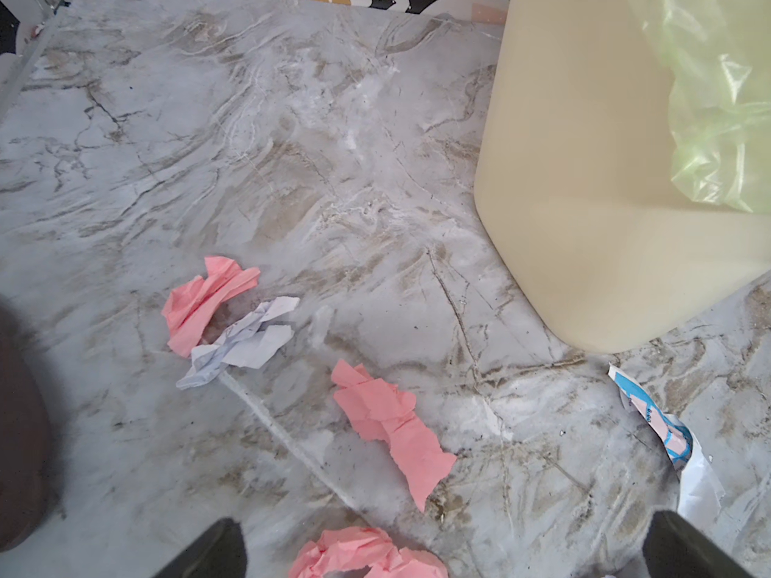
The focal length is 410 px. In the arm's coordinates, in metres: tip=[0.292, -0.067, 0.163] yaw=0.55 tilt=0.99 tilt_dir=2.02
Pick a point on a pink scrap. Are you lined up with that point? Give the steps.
Pink scrap: at (380, 407)
Where the gripper would land, going straight down: (402, 554)
Error right in the image ≈ -0.016 m
Error up in the image ≈ 0.070 m
Image right, in the arm's axes = (cos(yaw), sin(yaw)) = (cos(0.55), sin(0.55)) = (0.853, 0.523)
Image up, in the arm's axes = (-sin(yaw), cos(yaw)) = (-0.523, 0.853)
Move = error right × image right + error up × image up = -0.016 × (0.853, 0.523) + 0.070 × (-0.523, 0.853) = (-0.050, 0.051) m
Goal = tip + move = (0.292, -0.067) + (-0.050, 0.051) = (0.242, -0.016) m
Distance to move = √((-0.050)² + 0.051²) = 0.071 m
Lined up (within 0.02 m)? 0.071 ≥ 0.02, so no
